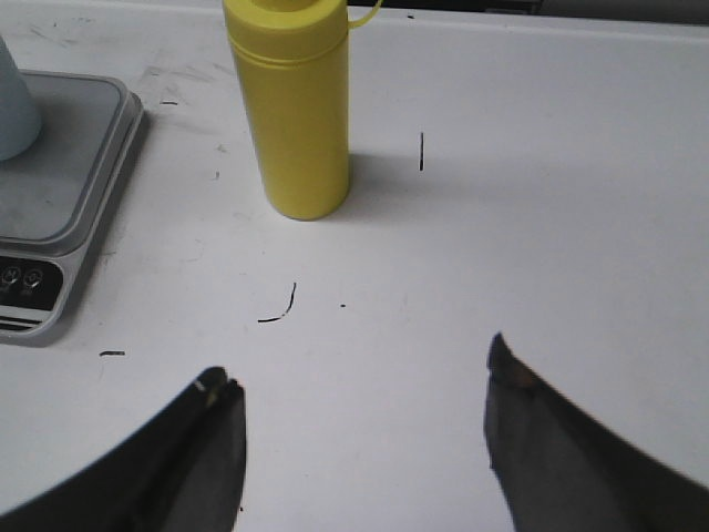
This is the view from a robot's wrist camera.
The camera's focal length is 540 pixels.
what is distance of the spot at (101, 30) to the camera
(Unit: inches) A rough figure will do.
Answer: About 19 in
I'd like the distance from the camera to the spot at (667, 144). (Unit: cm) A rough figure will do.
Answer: About 43 cm
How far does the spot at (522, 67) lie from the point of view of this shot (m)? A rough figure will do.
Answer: About 0.47 m
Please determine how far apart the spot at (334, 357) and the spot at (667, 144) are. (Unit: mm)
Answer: About 309 mm
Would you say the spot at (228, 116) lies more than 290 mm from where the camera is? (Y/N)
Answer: Y
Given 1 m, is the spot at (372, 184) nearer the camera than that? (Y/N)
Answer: Y
